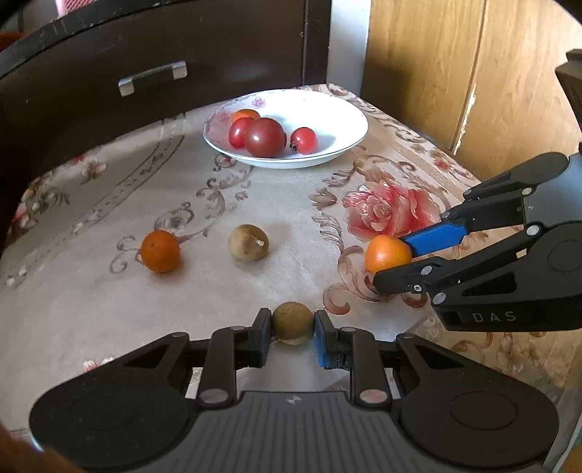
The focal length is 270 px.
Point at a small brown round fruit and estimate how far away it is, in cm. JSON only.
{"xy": [293, 322], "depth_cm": 14.2}
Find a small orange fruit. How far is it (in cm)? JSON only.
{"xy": [160, 251], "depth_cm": 17.7}
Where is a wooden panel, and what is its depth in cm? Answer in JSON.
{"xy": [473, 72], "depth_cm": 46.6}
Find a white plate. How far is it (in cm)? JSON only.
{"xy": [342, 120], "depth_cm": 30.1}
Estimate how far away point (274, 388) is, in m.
0.14
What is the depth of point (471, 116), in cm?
54.1
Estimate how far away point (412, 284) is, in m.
0.15
